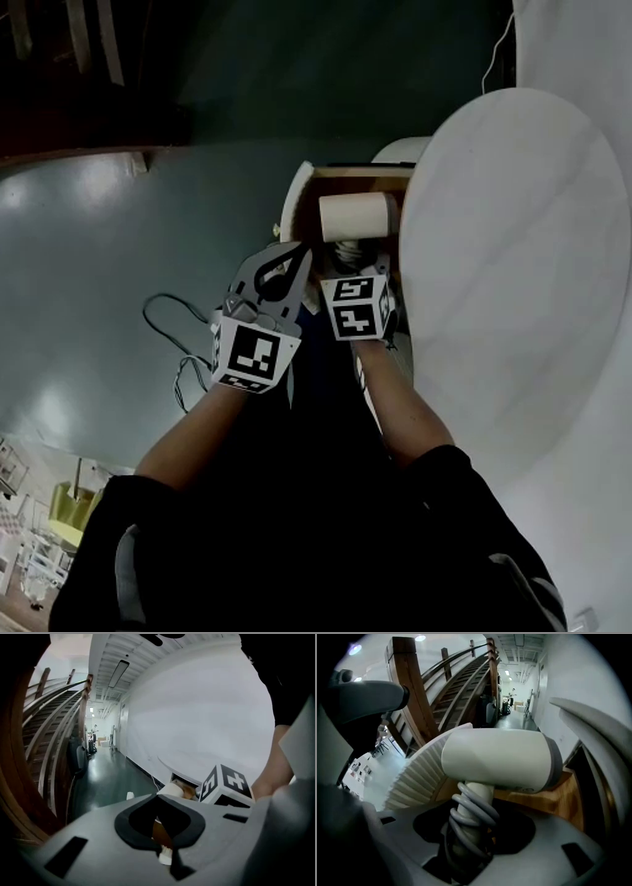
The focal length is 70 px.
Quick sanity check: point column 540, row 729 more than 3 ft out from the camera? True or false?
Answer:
True
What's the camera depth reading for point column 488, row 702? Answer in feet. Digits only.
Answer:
4.2
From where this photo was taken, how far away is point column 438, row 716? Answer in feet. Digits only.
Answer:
4.0
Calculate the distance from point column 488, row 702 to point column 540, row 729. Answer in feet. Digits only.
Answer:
4.6
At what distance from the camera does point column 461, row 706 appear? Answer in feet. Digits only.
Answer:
3.4
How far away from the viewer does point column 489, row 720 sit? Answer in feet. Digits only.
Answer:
5.2
